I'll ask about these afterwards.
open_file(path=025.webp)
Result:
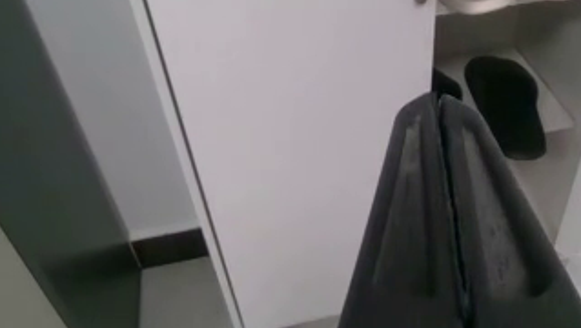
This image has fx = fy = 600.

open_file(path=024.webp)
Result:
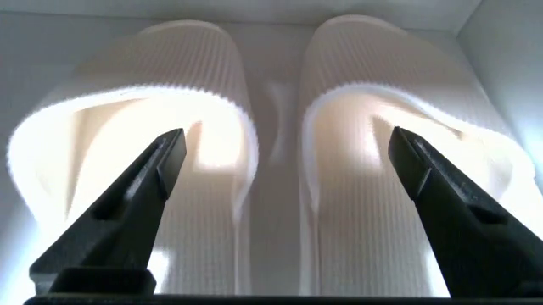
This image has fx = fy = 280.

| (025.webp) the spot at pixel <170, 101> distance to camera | 20.9 inches |
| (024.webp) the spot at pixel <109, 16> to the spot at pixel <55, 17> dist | 1.6 inches |
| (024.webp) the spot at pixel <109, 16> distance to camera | 8.4 inches |
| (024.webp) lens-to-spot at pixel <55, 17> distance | 8.3 inches |
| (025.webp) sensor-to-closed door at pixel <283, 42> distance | 19.9 inches |
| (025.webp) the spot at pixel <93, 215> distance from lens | 33.7 inches |
